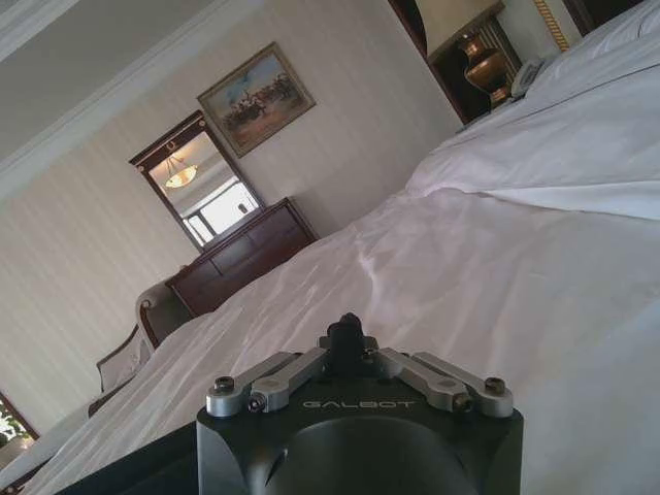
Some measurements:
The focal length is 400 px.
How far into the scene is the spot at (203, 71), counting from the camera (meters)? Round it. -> It's about 3.29 meters away.
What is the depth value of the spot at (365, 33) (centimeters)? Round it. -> About 326 centimeters from the camera.
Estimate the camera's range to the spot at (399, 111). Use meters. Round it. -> That's 3.35 meters.
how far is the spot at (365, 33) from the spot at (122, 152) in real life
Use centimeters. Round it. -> Estimated: 224 centimeters.
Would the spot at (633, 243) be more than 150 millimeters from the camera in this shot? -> Yes
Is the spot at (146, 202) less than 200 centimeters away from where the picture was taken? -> No
